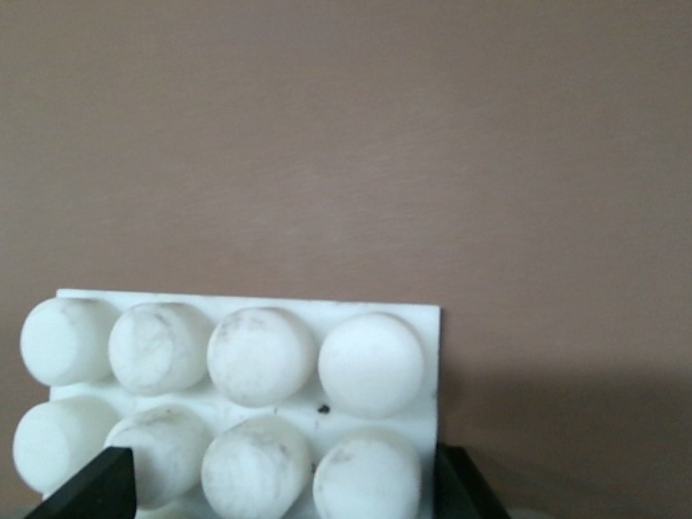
Question: How much should the end effector move right or left, up or down, and forward or back to get to the block at (275, 419)?
Answer: Left 3 millimeters / up 17 millimeters / back 12 millimeters

